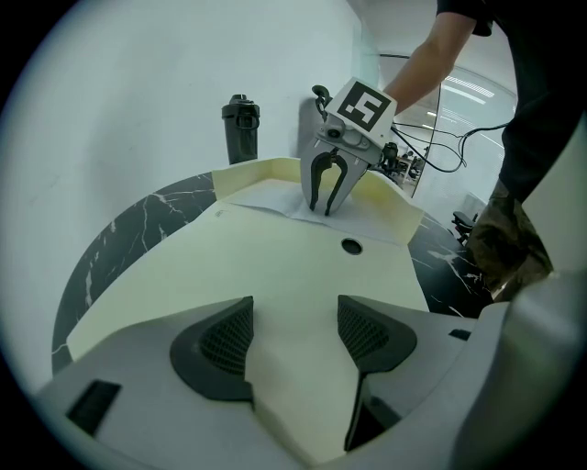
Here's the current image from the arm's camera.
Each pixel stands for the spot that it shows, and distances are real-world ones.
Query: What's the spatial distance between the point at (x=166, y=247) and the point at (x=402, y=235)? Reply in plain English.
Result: My estimate is 34.1 centimetres.
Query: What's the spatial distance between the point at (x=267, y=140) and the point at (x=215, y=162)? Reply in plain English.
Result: My estimate is 34.6 centimetres.
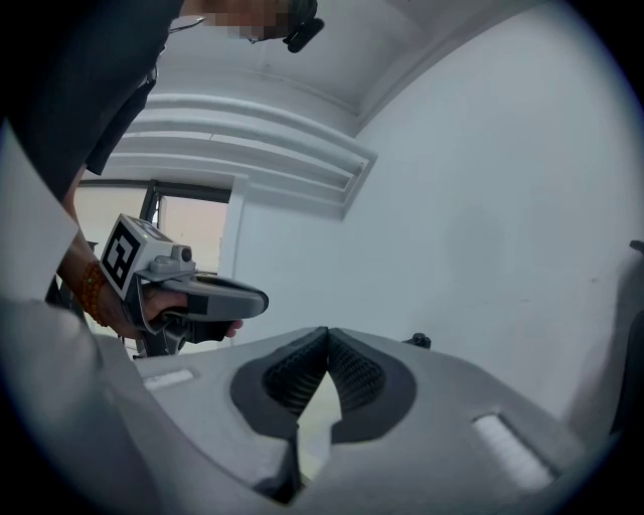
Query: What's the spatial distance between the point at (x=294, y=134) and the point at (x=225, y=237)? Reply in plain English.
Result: My estimate is 97.1 centimetres.
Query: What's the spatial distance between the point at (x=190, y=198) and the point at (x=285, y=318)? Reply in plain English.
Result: My estimate is 149.0 centimetres.
